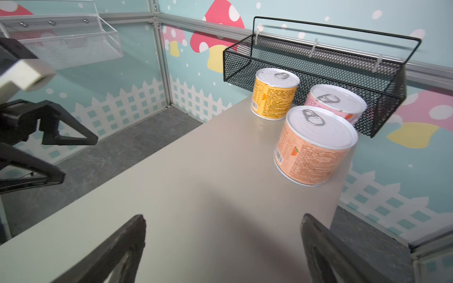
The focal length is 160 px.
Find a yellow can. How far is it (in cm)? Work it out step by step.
Location: (276, 81)
Opposite edges: (263, 118), (281, 69)
Apparent size = √((281 - 263)² + (118 - 69)²) = 52 px
True size ≈ 9.4 cm
Distance from the camera = focal length × true size / apparent size = 160 × 9.4 / 52 = 28.9 cm
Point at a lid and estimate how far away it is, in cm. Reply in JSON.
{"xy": [316, 125], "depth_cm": 18.4}
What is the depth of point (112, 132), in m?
0.817
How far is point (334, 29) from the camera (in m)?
0.398
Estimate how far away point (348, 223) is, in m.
0.516
